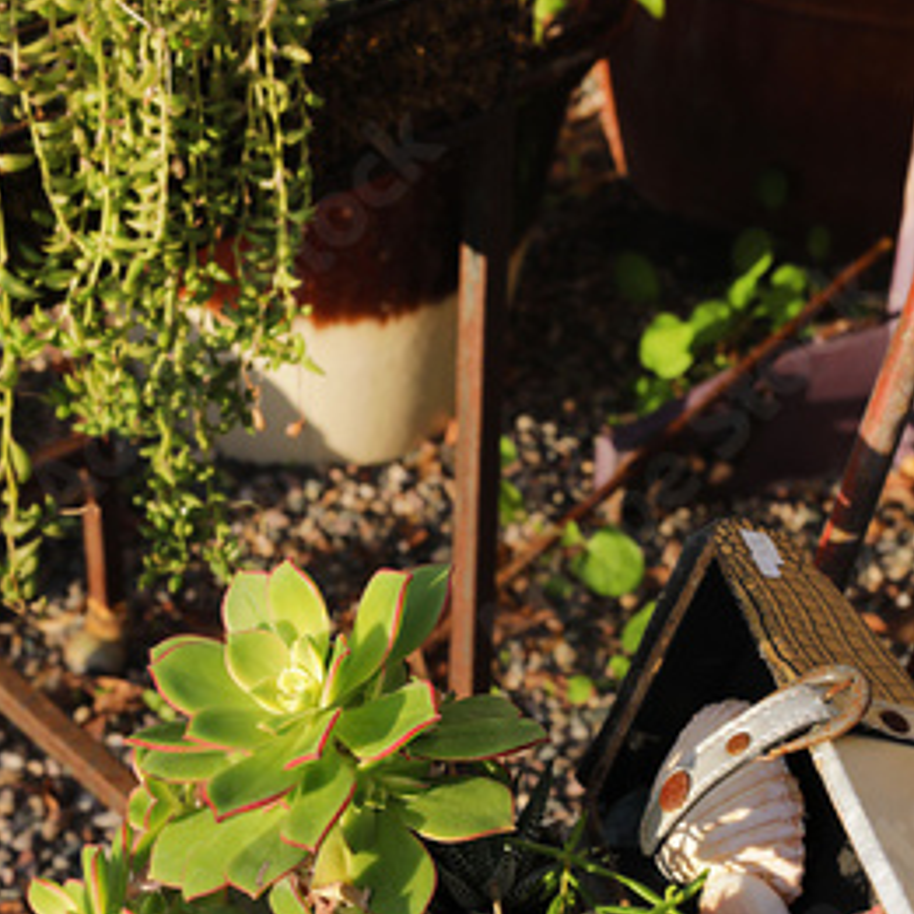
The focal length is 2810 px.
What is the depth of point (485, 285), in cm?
144.4
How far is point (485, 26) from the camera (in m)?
1.33
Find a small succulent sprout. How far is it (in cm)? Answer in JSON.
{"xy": [320, 747], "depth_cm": 95.7}
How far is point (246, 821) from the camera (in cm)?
98.0
